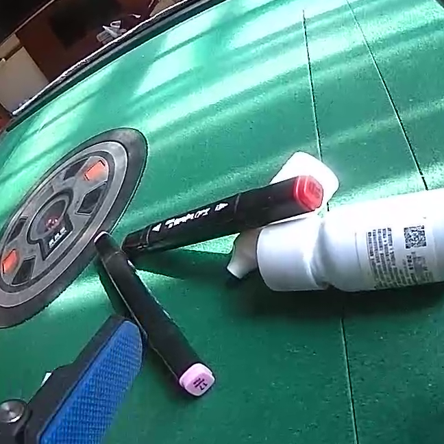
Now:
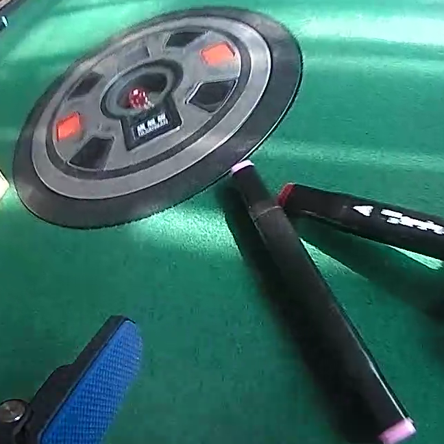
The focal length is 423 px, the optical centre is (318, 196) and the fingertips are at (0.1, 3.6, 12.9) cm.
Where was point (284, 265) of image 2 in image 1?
[122, 290]
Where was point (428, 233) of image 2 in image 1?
[188, 222]
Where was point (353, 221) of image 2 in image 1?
[156, 239]
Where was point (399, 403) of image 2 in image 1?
[195, 356]
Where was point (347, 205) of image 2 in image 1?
[149, 230]
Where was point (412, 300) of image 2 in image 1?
[215, 283]
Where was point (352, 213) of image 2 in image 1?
[152, 234]
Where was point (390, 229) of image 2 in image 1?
[172, 233]
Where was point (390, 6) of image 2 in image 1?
[214, 77]
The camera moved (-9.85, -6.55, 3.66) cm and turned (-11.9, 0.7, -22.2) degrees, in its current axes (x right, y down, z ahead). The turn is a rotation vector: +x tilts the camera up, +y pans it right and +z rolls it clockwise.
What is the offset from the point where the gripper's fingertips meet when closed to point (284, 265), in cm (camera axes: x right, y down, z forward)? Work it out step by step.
In image 1: (122, 290)
Lens distortion: too large to triangulate
Depth ≈ 17.4 cm
Right of the camera = (x - centre x) · depth / focal length = (284 - 318) · 17.4 / 423 = -1.4 cm
Down from the camera = (y - centre y) · depth / focal length = (265 - 196) · 17.4 / 423 = 2.8 cm
From the fingertips = (right, down, depth) - fingertips = (-1.4, 2.8, 17.4) - (0.1, 3.6, 12.9) = (-1.5, -0.8, 4.5) cm
Would the fingertips close on that exact spot? no
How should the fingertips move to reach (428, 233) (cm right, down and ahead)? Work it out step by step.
In image 1: (188, 222)
Lens distortion: small
With the camera's turn undone = (188, 222) rotated by (11.9, -0.7, 22.2) degrees = (197, 82)
Shift in x = 197 - 428 = -231 px
Pixels from centre = 197 - 318 = -121 px
Depth = (focal length · move right - pixels from centre · move ahead) / shift = (423 · (-9.85) - (-121) · 3.66) / (-231) = (-4166.55 - (-442.86)) / (-231) = -3723.69 / (-231) = 16.1 cm
Right of the camera = (x - centre x) · depth / focal length = (428 - 318) · 16.1 / 423 = 4.2 cm
Down from the camera = (y - centre y) · depth / focal length = (233 - 196) · 16.1 / 423 = 1.4 cm
From the fingertips = (right, down, depth) - fingertips = (4.2, 1.4, 16.1) - (0.1, 3.6, 12.9) = (4.1, -2.2, 3.2) cm
Would the fingertips close on that exact spot? no
